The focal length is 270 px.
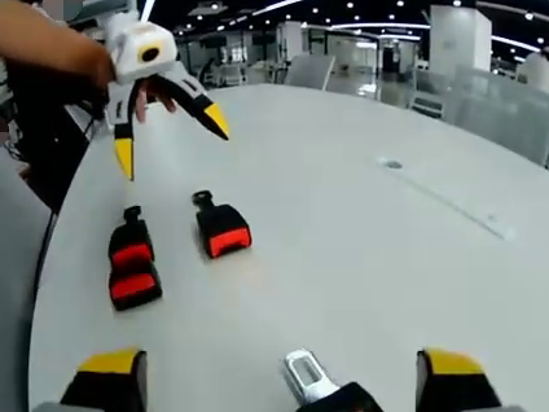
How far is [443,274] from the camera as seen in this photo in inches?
9.57

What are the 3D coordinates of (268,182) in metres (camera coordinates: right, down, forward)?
(-0.009, -0.038, 0.429)

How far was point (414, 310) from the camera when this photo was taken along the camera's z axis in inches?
8.20

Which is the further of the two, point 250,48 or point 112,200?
point 250,48

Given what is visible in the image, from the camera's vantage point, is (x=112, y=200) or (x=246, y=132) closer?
(x=112, y=200)

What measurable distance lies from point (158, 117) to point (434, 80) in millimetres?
2929

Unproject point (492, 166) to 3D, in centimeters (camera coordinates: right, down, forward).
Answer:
(52.2, -11.1, 50.1)

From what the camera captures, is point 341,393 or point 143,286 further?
point 143,286

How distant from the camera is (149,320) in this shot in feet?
0.684

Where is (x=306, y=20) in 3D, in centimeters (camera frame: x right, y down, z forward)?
(78.6, -456.7, 555.0)

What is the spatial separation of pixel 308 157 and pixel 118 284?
1.306 feet

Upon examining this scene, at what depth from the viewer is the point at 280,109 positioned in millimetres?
919

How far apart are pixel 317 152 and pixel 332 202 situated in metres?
0.192

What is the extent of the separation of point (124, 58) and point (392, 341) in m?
0.371

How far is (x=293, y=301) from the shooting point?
0.746 ft

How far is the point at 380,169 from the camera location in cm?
45.8

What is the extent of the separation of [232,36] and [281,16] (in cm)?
128.2

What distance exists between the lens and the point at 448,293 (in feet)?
0.723

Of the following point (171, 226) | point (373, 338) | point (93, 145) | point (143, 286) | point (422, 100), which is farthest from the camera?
point (422, 100)

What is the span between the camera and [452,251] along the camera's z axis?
27.1cm

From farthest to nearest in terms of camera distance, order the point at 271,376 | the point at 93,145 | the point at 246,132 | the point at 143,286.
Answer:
the point at 93,145
the point at 246,132
the point at 143,286
the point at 271,376

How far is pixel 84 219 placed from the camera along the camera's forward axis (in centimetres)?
36.3

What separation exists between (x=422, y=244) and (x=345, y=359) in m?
0.177
